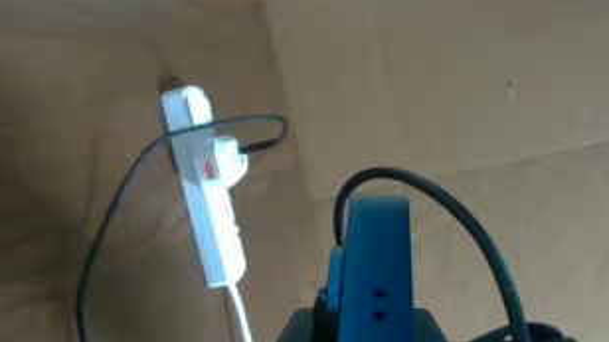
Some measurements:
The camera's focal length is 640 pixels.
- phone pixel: No phone in this image
- socket pixel: (214, 188)
- the spot at pixel (279, 289) depth from viewpoint: 876 millimeters
